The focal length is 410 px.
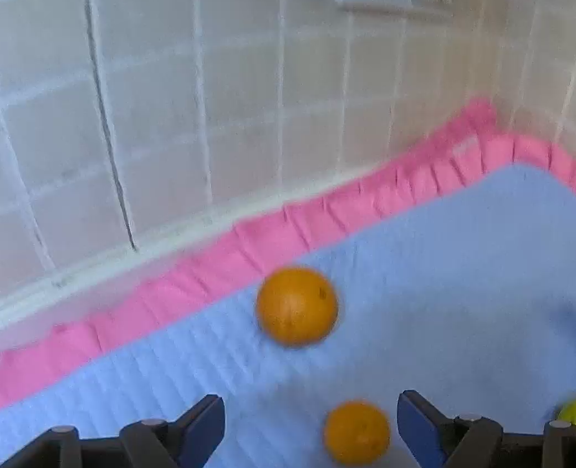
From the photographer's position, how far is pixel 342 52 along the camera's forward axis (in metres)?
0.369

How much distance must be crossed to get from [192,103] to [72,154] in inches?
3.97

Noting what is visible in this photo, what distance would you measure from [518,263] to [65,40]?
0.435 meters

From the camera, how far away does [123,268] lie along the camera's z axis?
1.098 feet

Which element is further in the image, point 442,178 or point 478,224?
point 442,178

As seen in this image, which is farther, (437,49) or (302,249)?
(437,49)

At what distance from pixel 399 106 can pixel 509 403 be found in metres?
0.339

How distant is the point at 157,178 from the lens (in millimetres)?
330

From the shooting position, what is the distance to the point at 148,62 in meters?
0.276

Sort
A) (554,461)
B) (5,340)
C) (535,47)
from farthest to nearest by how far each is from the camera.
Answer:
(535,47) → (5,340) → (554,461)

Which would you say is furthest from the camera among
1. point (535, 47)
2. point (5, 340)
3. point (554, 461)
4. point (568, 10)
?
point (535, 47)

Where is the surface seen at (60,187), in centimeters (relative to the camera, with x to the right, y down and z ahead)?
(-17.3, -4.0, 28.2)

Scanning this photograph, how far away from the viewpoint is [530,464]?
0.076 meters

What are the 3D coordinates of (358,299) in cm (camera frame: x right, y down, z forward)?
(5.7, 5.2, 32.5)

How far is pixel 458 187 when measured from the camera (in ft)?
1.557

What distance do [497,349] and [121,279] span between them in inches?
12.31

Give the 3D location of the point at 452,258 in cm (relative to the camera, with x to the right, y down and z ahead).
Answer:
(15.5, 2.0, 37.1)

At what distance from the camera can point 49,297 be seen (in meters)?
0.303

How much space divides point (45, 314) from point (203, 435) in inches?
10.23

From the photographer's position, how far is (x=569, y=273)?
360 millimetres

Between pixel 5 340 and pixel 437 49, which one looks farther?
pixel 437 49

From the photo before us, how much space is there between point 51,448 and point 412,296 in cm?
30.0

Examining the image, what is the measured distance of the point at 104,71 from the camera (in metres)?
0.260
